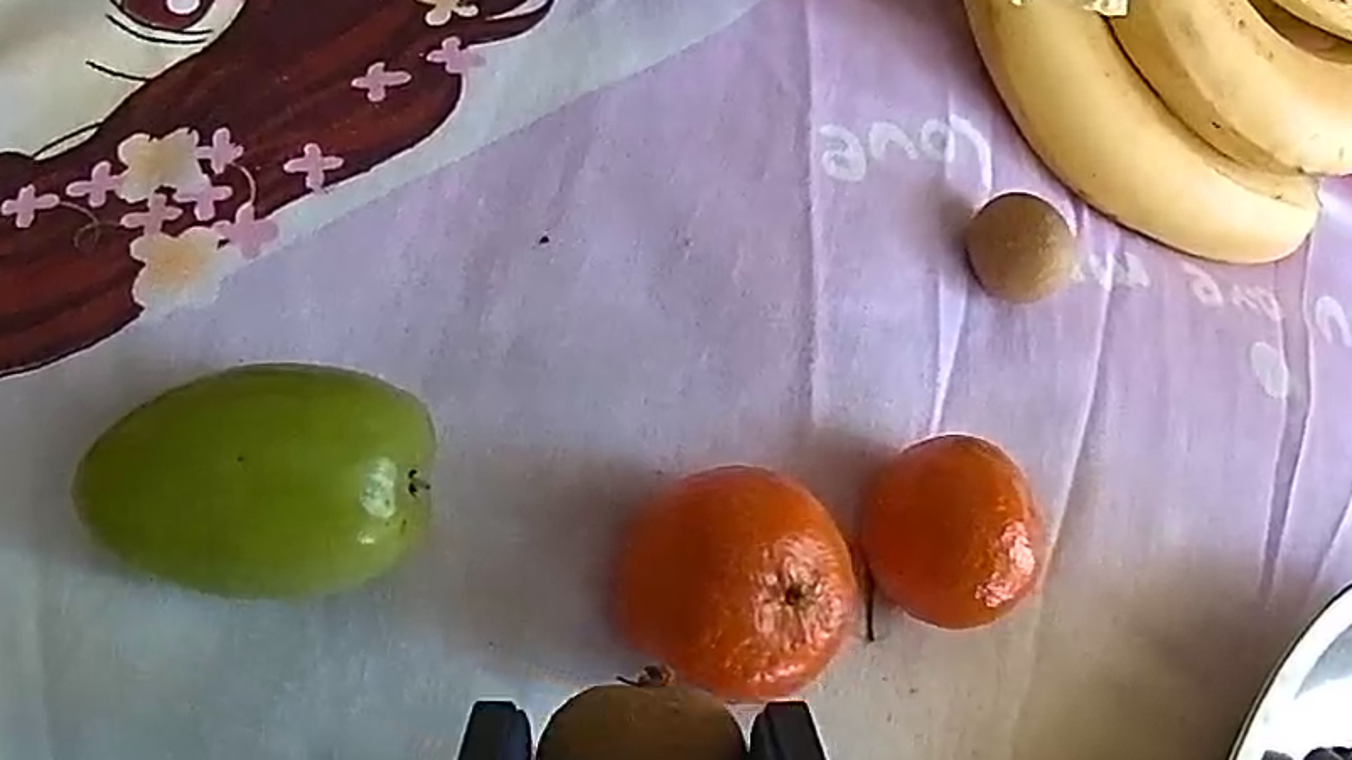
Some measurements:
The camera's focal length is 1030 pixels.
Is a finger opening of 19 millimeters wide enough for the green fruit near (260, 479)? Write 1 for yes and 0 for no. 0
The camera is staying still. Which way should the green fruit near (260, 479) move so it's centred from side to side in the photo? Right.
